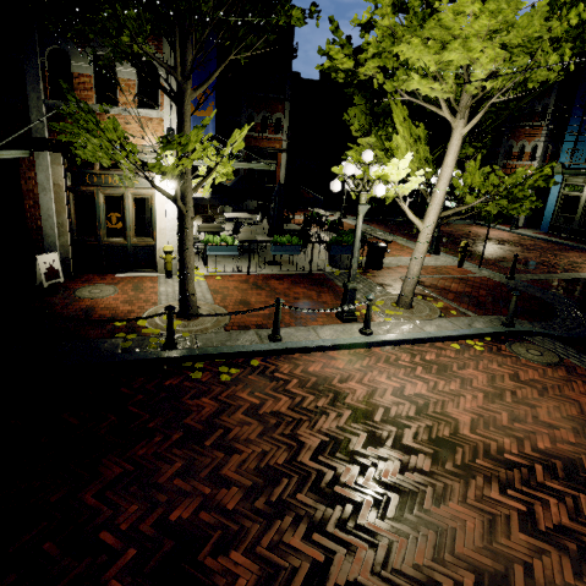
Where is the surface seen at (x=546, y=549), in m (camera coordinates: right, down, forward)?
(2.55, 2.59, 4.18)

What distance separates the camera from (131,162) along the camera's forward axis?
657 cm

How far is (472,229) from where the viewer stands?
2530cm

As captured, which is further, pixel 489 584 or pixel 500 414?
pixel 500 414

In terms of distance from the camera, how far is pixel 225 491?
4429 mm

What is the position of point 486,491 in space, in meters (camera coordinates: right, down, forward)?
(2.27, 2.34, 4.83)

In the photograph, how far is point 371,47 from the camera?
6792 mm

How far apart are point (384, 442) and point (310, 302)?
4.90m

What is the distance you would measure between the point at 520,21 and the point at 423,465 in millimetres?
6576

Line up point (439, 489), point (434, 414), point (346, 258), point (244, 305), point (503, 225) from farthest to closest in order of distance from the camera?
point (503, 225) → point (346, 258) → point (244, 305) → point (434, 414) → point (439, 489)

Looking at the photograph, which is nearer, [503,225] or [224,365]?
[224,365]

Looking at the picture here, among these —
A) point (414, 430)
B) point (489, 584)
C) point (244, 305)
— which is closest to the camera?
point (489, 584)

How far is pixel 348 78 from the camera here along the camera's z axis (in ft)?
25.2

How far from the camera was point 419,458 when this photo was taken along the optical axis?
524 centimetres

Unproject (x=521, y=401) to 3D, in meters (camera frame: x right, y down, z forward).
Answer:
(3.77, 1.80, 6.75)

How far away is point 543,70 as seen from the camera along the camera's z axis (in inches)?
261

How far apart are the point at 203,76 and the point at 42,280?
21.6 feet

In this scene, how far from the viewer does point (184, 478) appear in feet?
14.9

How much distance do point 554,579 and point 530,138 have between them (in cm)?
2951

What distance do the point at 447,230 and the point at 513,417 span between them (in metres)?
19.5

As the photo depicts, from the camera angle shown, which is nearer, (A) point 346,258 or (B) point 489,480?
(B) point 489,480

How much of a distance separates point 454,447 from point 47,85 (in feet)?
36.2

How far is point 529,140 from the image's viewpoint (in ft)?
87.9
